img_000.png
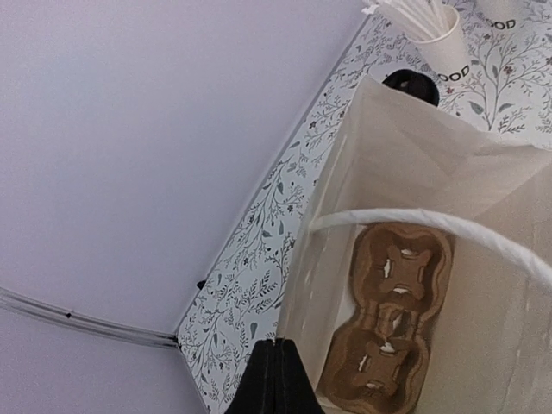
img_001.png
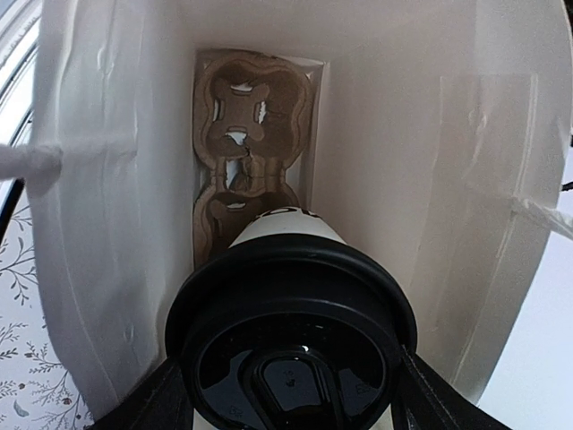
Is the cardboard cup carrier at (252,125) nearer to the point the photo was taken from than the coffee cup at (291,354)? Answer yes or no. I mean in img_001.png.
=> no
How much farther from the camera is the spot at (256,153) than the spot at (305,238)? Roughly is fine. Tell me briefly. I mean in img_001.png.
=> 17 cm farther.
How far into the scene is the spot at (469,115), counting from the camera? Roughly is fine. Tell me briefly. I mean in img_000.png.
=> Roughly 35 cm from the viewpoint.
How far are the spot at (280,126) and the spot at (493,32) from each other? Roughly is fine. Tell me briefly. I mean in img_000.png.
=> About 48 cm apart.
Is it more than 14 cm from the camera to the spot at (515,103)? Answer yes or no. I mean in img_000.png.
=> yes
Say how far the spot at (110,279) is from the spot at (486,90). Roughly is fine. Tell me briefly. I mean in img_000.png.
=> Best guess: 79 cm.
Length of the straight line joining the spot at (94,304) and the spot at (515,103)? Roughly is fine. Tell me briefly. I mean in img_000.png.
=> roughly 88 cm
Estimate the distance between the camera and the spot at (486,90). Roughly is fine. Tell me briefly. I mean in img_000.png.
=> Estimated at 34 cm.
